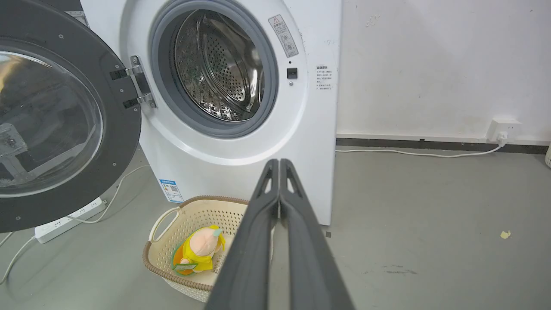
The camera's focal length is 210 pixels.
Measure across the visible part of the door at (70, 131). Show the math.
Physical size ~ 43.7 cm
Edges: (70, 15), (70, 214)
Size in pixels = 214 - 15 = 199 px
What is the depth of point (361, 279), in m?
0.538
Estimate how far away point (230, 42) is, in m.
0.800
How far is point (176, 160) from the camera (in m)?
0.675
